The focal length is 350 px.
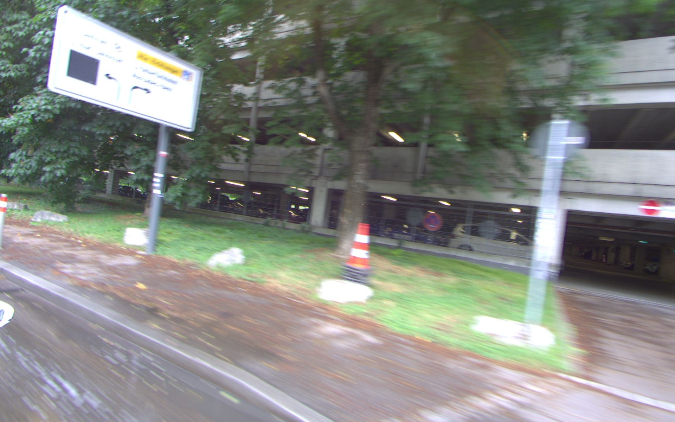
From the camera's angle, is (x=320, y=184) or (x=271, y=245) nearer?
(x=271, y=245)

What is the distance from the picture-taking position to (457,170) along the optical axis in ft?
30.9

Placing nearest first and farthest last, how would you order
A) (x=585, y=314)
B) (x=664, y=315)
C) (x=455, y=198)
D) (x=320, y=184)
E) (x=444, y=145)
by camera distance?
1. (x=444, y=145)
2. (x=585, y=314)
3. (x=664, y=315)
4. (x=455, y=198)
5. (x=320, y=184)

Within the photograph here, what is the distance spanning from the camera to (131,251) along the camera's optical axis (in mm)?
7609

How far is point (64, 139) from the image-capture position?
1133cm

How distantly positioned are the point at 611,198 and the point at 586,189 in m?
0.66

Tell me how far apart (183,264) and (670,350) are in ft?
27.1

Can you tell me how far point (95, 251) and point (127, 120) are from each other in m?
4.79

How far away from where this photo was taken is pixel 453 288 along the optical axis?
684cm

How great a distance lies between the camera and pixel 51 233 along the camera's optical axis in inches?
346

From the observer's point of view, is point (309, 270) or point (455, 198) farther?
point (455, 198)

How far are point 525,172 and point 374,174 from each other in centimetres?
525

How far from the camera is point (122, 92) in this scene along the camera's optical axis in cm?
632

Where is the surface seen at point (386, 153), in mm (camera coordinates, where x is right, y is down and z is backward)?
(1698, -2316, -12538)

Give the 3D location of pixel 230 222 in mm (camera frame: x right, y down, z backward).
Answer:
(-4490, 83, -14353)

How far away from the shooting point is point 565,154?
493 centimetres

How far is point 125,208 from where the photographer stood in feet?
53.8

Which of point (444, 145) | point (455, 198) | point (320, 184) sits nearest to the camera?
point (444, 145)

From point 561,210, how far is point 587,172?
7.96 ft

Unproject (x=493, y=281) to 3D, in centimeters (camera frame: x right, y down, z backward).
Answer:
(378, 143, -851)

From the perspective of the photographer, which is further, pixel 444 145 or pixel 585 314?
pixel 585 314

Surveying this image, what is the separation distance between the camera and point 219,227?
12.3m

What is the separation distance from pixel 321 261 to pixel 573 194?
7423 mm
